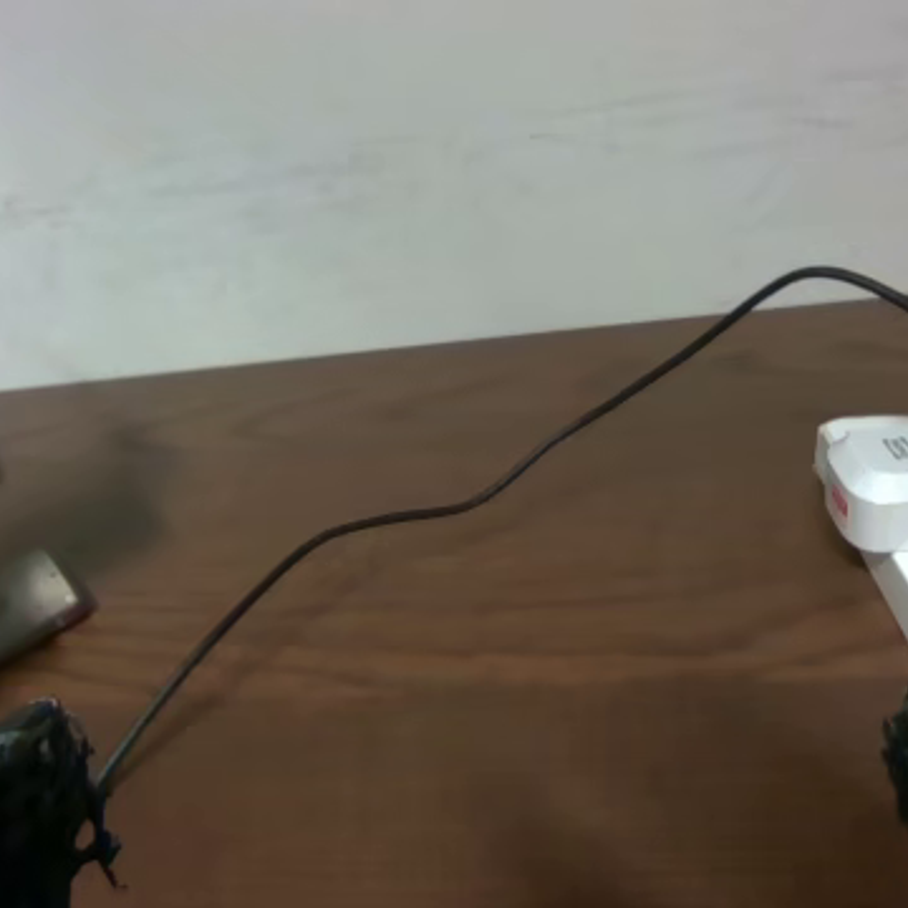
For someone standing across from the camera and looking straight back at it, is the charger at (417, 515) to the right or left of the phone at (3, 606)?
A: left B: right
A
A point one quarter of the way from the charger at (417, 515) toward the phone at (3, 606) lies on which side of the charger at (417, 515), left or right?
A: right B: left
B
